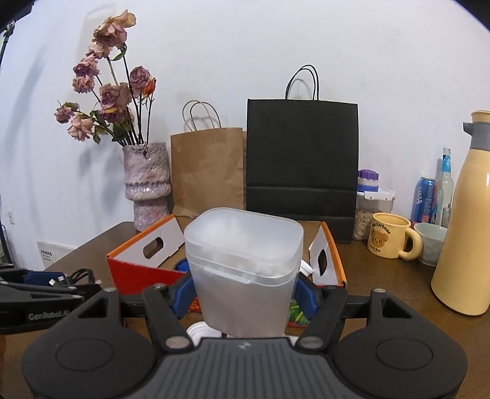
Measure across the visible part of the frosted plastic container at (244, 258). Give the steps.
Real size ~ 5.4 cm
Edges: (189, 264), (294, 284)
Size in the image = sqrt((294 - 189)**2 + (284 - 264)**2) = 107 px
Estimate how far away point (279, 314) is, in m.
0.11
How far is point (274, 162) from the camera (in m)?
0.49
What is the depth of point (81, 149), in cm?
66.6
